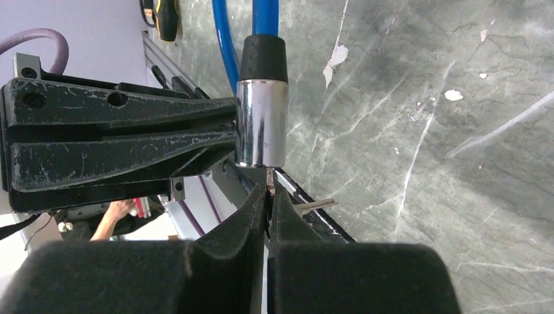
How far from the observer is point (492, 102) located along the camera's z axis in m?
0.129

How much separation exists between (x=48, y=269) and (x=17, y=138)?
13.6 cm

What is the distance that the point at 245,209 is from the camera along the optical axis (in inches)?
4.21

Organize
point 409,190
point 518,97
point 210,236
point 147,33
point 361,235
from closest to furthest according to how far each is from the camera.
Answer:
1. point 210,236
2. point 518,97
3. point 409,190
4. point 361,235
5. point 147,33

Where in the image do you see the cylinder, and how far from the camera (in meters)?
(261, 124), 0.126 meters

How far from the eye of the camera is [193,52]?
15.90 inches

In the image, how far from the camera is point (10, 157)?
0.415 feet

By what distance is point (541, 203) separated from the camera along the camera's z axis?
0.124 meters

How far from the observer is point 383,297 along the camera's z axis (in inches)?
1.15

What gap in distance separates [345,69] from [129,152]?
14.2 centimetres

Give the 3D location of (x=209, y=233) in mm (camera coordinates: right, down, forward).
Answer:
(-21, 23, 83)

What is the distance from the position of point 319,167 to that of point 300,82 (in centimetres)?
7.3

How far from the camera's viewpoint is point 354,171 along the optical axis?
209 millimetres

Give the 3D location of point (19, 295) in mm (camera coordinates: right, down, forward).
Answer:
(-27, 15, 29)

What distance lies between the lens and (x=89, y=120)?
5.39 inches

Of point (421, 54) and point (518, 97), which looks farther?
point (421, 54)

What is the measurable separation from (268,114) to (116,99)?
0.083m

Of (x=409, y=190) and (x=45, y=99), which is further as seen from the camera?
(x=409, y=190)

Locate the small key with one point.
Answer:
(268, 184)
